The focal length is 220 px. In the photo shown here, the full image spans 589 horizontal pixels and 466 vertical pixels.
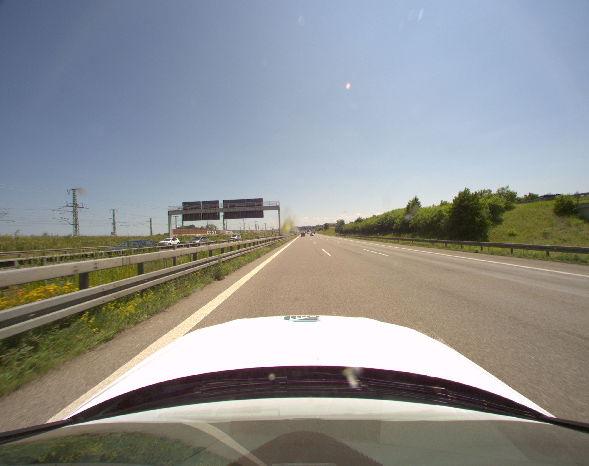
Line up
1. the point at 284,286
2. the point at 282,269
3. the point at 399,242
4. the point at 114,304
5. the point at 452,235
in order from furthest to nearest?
the point at 452,235, the point at 399,242, the point at 282,269, the point at 284,286, the point at 114,304

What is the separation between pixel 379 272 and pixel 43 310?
867cm

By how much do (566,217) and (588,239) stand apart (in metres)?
6.16

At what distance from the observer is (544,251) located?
46.0 feet

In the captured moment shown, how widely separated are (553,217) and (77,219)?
274ft

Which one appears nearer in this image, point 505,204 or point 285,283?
point 285,283

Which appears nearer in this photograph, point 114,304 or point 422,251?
point 114,304

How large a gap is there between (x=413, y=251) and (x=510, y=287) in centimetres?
1192

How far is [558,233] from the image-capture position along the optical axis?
27498 mm

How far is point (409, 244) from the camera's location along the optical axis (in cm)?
2561

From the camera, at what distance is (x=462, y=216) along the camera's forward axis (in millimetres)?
30202

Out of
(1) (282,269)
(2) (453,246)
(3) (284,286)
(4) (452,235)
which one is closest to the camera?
(3) (284,286)

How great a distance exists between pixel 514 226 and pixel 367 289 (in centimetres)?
3633

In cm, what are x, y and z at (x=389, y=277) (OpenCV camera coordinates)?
(310, 154, 752)

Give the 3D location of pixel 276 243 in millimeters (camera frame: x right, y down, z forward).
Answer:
(-2517, 1380, 25378)

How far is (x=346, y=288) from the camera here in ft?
20.1

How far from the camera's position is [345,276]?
7862mm

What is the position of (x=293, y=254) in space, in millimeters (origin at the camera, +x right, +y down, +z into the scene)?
(-407, 1675, 16643)

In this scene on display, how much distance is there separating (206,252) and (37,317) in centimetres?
719

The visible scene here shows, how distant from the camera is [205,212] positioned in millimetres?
48200

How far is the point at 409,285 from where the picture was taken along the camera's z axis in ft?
20.8

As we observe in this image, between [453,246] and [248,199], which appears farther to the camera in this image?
[248,199]

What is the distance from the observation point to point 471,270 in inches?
341
